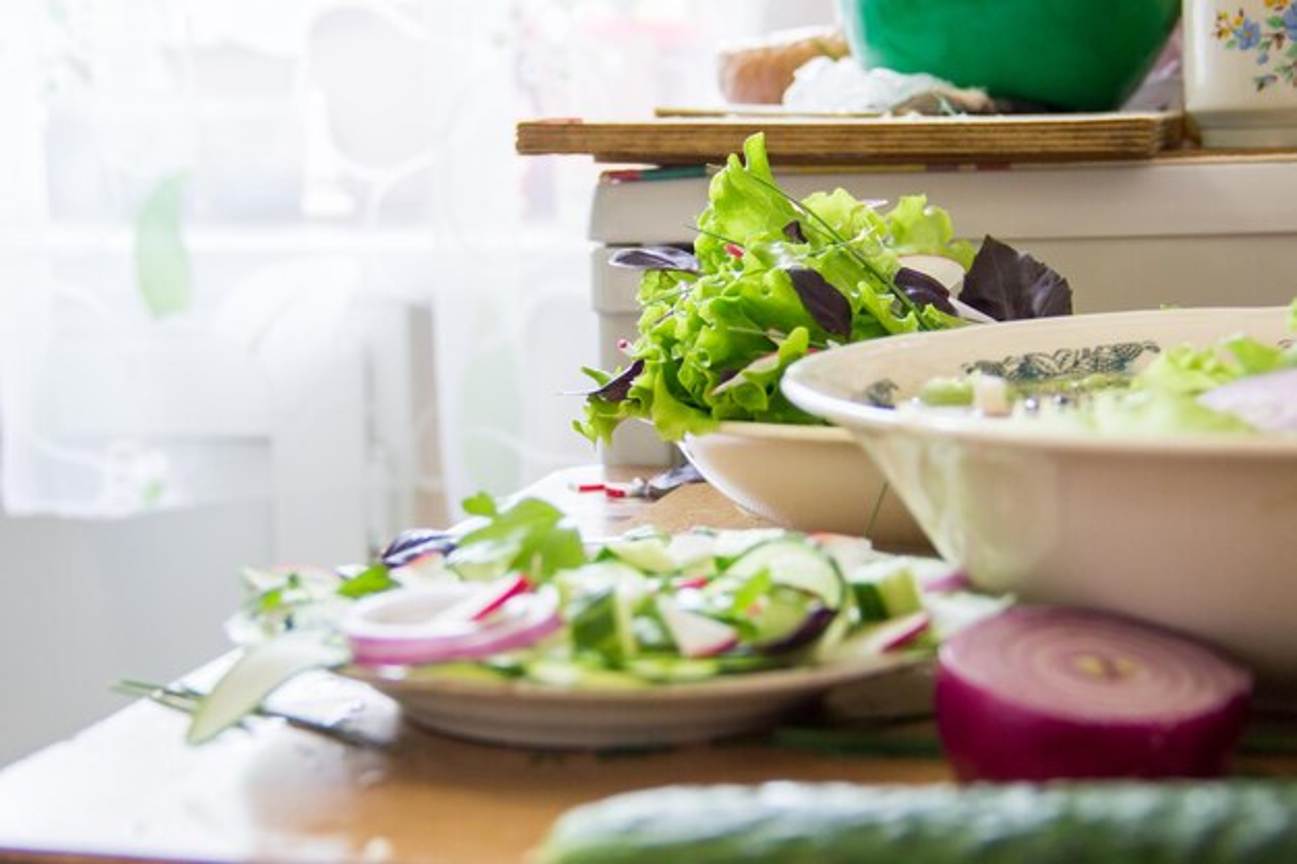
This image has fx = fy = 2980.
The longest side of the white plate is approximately 16.4 centimeters.
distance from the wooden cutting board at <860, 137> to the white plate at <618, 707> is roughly 63.8 centimeters
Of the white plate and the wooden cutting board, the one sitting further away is the wooden cutting board.
